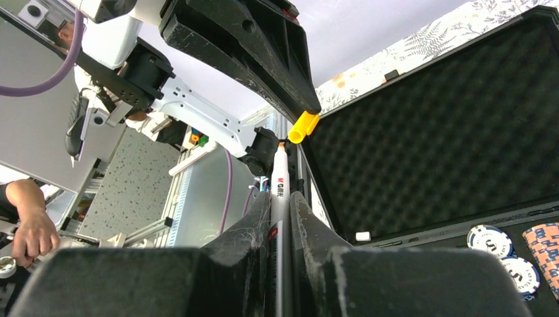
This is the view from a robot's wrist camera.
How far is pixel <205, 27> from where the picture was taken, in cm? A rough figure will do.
about 21 centimeters
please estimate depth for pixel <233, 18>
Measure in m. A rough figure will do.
about 0.19 meters
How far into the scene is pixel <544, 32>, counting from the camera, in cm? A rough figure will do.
about 31 centimeters
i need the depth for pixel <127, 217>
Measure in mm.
about 2138 millimeters
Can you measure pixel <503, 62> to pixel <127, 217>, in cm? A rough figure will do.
about 237 centimeters
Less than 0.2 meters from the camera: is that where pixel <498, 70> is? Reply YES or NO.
NO
